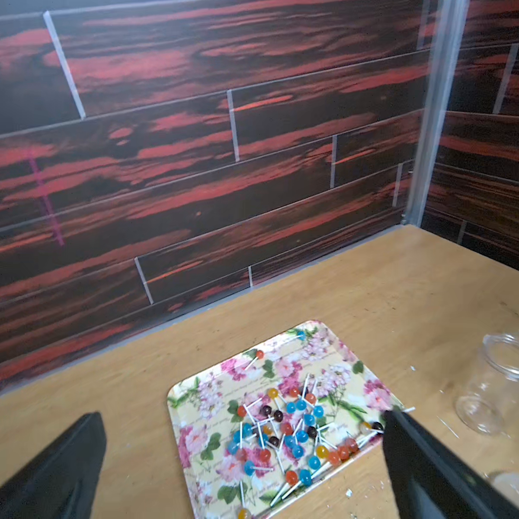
Along the gripper's pointing direction, the flowered tray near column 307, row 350 lies ahead of the fingertips by 31.8 centimeters.
Measured left/right from the fingertips, the flowered tray sits 11.8 centimeters to the right.
